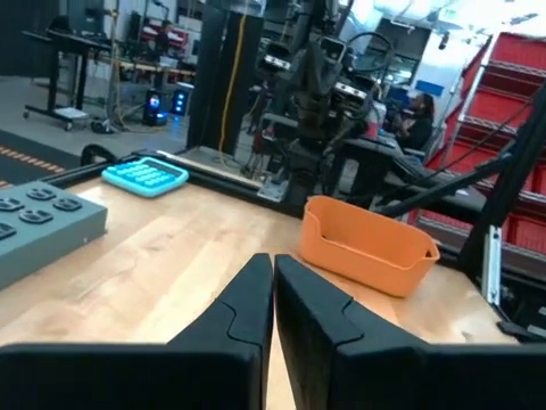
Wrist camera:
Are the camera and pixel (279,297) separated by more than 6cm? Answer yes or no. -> Yes.
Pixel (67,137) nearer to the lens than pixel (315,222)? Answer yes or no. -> No.
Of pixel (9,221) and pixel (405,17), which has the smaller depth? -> Pixel (9,221).
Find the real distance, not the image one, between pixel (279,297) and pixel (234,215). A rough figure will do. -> 59cm.
